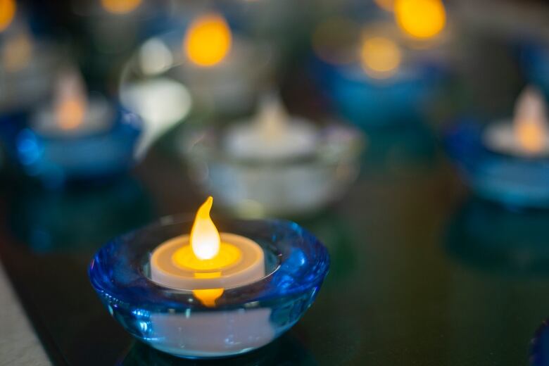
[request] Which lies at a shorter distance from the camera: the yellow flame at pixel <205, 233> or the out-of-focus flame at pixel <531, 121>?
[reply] the yellow flame
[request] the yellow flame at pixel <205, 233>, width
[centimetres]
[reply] 0.9 centimetres
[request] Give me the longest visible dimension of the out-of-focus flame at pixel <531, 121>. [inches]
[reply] 1.1 inches
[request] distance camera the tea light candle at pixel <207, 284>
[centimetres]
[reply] 37.9 centimetres
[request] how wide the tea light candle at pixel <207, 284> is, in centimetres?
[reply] 3.6 centimetres
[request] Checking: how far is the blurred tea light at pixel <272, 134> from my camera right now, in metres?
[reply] 0.525 metres
